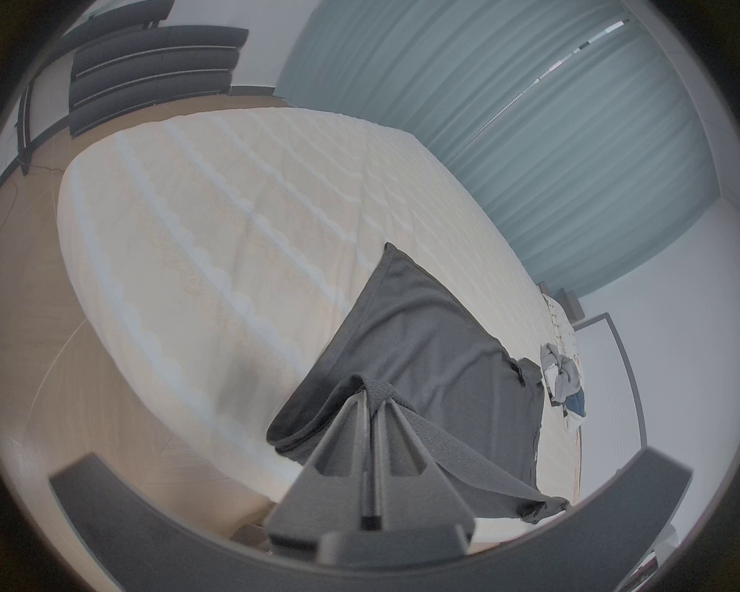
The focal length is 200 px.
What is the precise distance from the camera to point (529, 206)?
1.129m

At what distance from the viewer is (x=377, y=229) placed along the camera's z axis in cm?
30.8

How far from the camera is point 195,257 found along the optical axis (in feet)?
0.460

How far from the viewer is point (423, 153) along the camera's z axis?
88.4cm

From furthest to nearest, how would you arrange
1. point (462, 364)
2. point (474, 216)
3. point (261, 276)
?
point (474, 216), point (462, 364), point (261, 276)

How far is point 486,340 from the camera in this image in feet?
1.148

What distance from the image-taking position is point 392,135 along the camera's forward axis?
0.729 meters

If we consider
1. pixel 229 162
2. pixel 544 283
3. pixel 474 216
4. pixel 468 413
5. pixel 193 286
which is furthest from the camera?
pixel 544 283

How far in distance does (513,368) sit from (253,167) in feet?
2.037

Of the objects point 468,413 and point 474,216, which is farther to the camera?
point 474,216

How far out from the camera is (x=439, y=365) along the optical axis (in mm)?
247

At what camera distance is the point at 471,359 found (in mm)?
297

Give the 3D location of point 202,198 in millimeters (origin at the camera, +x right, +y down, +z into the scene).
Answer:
(-178, -105, 163)

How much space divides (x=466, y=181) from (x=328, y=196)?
1.383 m

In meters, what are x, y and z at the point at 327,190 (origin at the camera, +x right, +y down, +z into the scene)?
(-0.066, -0.165, 0.287)

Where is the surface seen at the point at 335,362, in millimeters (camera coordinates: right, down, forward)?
(-31, 60, 174)

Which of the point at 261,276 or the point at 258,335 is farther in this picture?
the point at 261,276

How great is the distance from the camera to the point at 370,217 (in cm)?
31.4

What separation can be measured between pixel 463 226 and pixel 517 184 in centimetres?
100.9

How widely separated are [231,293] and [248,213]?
99 mm

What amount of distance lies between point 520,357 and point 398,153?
0.767 meters

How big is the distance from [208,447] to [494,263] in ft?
2.710

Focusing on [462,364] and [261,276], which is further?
[462,364]
